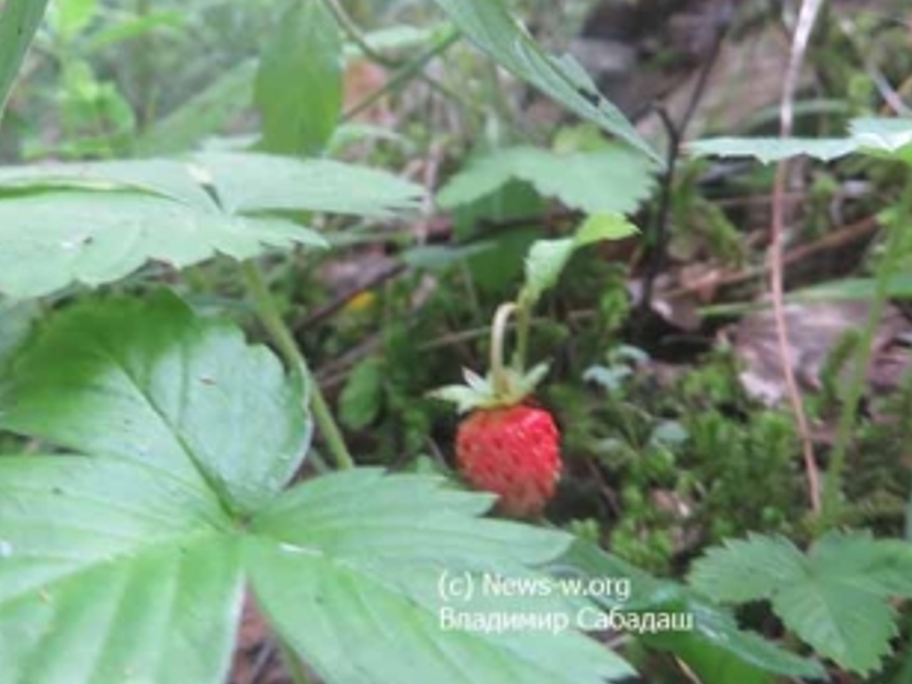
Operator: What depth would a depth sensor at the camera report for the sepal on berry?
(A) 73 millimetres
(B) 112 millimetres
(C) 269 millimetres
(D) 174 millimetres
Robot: D
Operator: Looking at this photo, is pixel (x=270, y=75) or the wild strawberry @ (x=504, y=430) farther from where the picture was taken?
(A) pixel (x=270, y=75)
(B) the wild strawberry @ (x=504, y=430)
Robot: A
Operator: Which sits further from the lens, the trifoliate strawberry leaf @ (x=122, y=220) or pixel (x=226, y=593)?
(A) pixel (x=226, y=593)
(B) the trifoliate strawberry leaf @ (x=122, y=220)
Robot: B
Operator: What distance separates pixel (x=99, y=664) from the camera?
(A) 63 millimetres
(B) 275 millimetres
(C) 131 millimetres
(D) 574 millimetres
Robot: C
